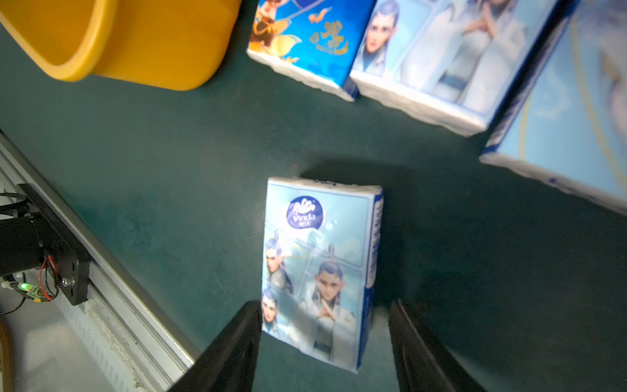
Can you tell which is nearer the fingertips, the pale blue packet near (323, 218) or the picture packet near (305, 36)? the pale blue packet
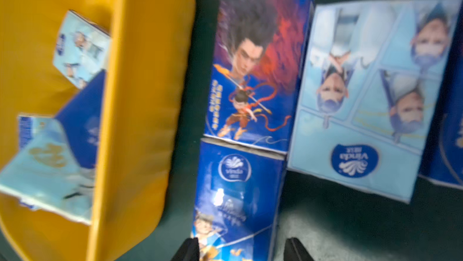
Can you tell which is nearer the fingertips, the pale blue packet near (380, 44) or the yellow-orange plastic tub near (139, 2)? the pale blue packet
